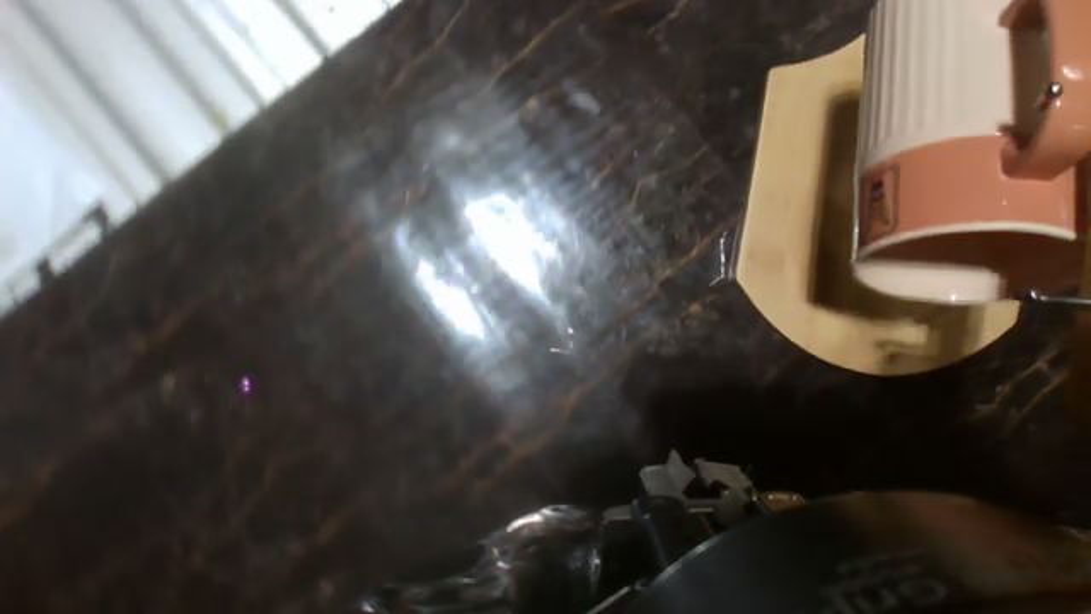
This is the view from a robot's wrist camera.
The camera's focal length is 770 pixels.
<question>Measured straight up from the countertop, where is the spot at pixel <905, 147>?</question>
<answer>Approx. 0.154 meters.</answer>
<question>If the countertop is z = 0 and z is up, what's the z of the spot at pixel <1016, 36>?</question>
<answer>Approx. 0.170 meters.</answer>
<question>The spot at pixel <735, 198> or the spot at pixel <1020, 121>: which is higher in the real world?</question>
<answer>The spot at pixel <1020, 121>.</answer>
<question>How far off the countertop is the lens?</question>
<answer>Approx. 0.428 meters.</answer>
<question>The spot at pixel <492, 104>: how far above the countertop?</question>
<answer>Approx. 0.000 meters.</answer>
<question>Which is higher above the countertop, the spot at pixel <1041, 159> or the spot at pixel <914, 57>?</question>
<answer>The spot at pixel <1041, 159>.</answer>
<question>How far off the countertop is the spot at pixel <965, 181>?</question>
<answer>Approx. 0.171 meters.</answer>
